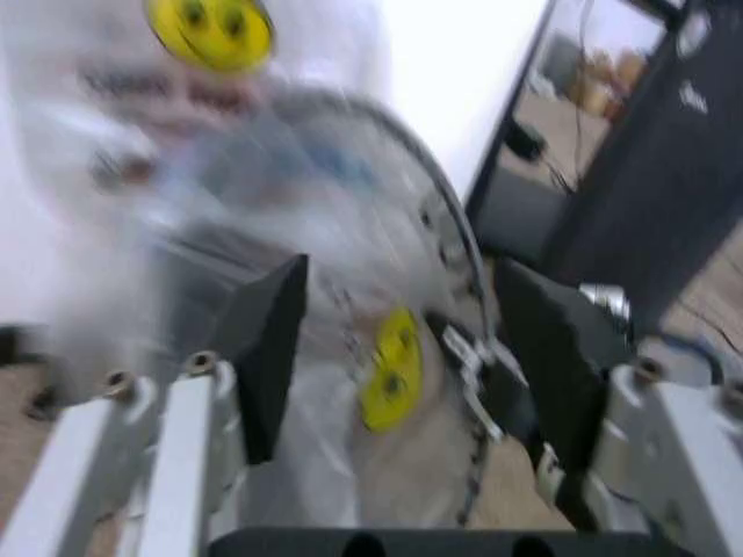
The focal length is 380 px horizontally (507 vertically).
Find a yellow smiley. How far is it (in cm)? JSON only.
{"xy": [223, 35], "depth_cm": 35.3}
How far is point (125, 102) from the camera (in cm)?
35.1
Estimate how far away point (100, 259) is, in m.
0.448
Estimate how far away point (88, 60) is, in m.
0.324
